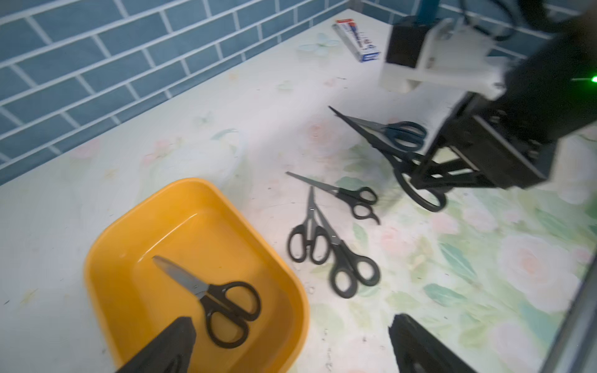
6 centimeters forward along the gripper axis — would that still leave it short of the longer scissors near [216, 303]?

yep

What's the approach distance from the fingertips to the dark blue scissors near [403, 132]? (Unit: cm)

31.9

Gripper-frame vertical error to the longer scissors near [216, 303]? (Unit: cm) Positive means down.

13.1

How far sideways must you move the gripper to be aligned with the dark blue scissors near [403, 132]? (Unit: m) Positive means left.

-0.198

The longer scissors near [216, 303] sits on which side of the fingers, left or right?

left

